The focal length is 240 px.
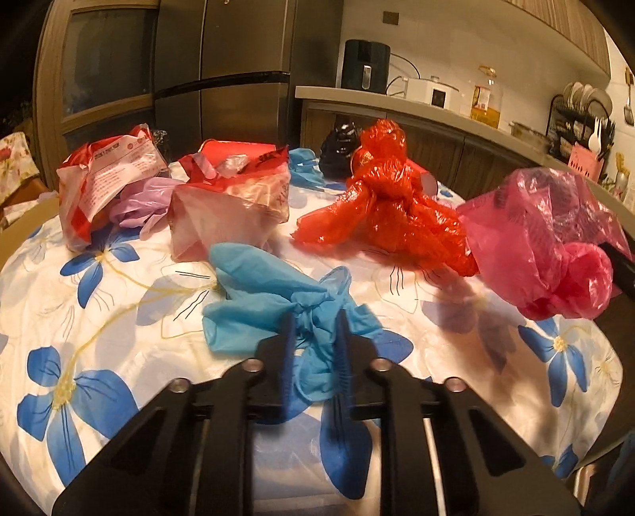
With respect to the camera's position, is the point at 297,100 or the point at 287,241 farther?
the point at 297,100

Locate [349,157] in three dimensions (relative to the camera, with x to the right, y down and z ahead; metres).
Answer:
(0.043, -0.129, 0.290)

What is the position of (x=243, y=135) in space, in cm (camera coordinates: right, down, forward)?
(-26.9, -46.3, 80.4)

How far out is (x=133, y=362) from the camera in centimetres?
9.1

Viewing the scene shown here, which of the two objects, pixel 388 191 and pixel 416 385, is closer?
pixel 416 385

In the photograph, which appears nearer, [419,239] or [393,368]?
[393,368]

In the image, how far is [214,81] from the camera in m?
0.69

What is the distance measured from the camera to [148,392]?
0.08 metres

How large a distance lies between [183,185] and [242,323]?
0.320 ft

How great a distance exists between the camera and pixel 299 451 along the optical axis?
81 millimetres

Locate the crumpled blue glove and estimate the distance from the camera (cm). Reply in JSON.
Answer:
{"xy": [278, 305], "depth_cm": 12.0}

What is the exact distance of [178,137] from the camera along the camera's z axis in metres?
0.88

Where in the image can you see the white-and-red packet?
(111,170)

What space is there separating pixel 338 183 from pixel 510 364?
27.7cm

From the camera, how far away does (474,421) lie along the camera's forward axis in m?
0.05

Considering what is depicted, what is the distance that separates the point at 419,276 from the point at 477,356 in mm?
77

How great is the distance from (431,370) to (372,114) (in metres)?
0.86

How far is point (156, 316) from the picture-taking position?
0.12 meters

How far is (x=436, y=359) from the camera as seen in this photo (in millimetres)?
126

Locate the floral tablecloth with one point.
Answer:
(99, 324)

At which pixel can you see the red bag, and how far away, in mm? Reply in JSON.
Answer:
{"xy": [381, 206], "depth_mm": 177}
